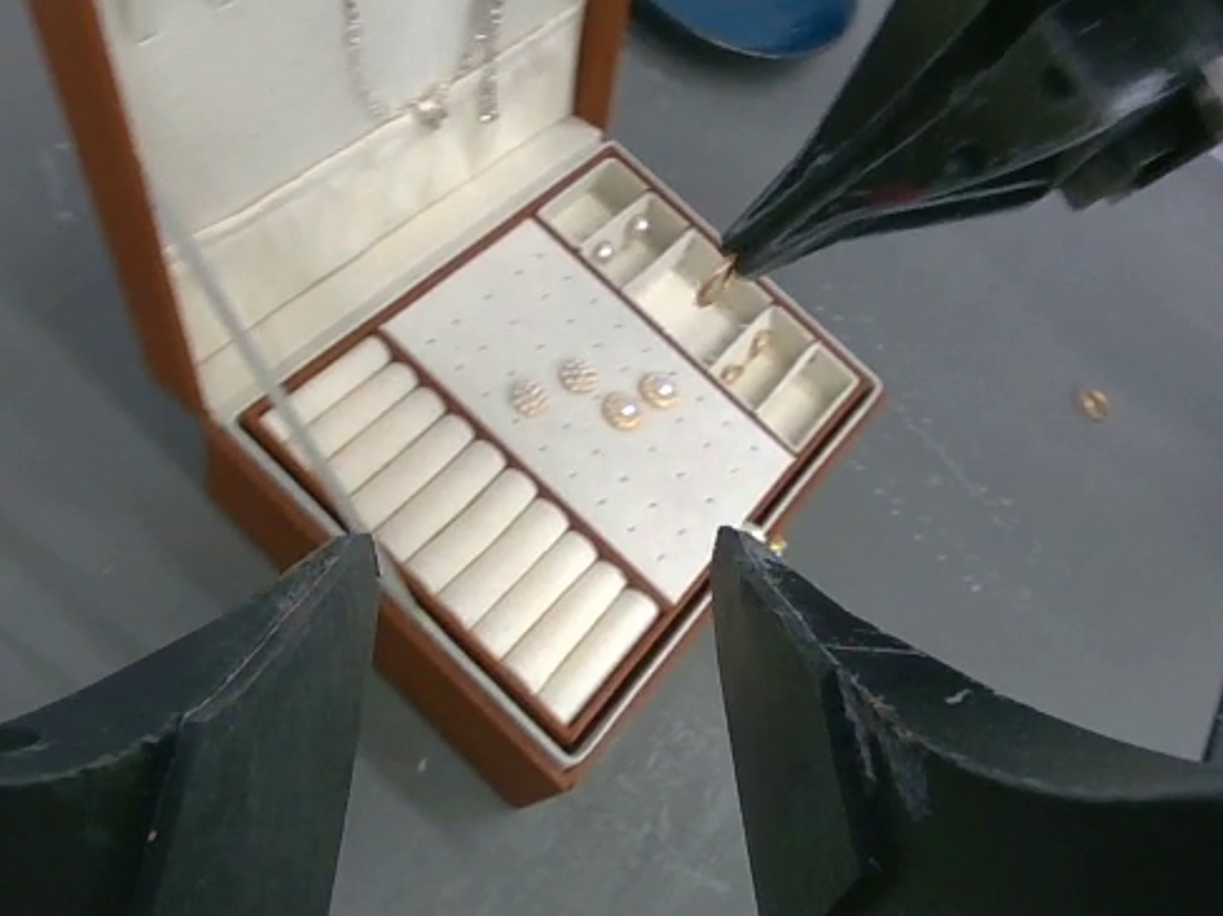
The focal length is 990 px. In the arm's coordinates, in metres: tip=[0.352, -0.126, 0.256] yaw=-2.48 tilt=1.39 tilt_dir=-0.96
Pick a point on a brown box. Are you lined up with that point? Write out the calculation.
Brown box: at (333, 46)
Spot straight below the gripper: (379, 804)
Gap right in the picture ≈ -0.048 m
Gap up in the picture ≈ 0.199 m
Picture right, in the arm's axes = (cos(yaw), sin(yaw)) = (cos(-2.48), sin(-2.48)) = (-0.789, -0.614)
Picture up, in the arm's axes = (-sin(yaw), cos(yaw)) = (0.614, -0.789)
Move = gap right * picture right + gap up * picture up = -0.048 * (-0.789, -0.614) + 0.199 * (0.614, -0.789) = (0.160, -0.128) m
Target = tip + move = (0.352, -0.126) + (0.160, -0.128) = (0.512, -0.254) m
Length of the move = sqrt(0.160^2 + (-0.128)^2) = 0.205 m
Lined up (within 0.02 m)? 0.205 >= 0.02, so no
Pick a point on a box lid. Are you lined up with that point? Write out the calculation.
Box lid: at (245, 54)
Spot straight below the gripper: (379, 804)
Gap right in the picture ≈ -0.071 m
Gap up in the picture ≈ 0.174 m
Picture right, in the arm's axes = (cos(yaw), sin(yaw)) = (cos(-2.48), sin(-2.48)) = (-0.789, -0.614)
Picture up, in the arm's axes = (-sin(yaw), cos(yaw)) = (0.614, -0.789)
Move = gap right * picture right + gap up * picture up = -0.071 * (-0.789, -0.614) + 0.174 * (0.614, -0.789) = (0.163, -0.094) m
Target = tip + move = (0.352, -0.126) + (0.163, -0.094) = (0.515, -0.220) m
Length of the move = sqrt(0.163^2 + (-0.094)^2) = 0.188 m
Lined up (within 0.02 m)? 0.188 >= 0.02, so no
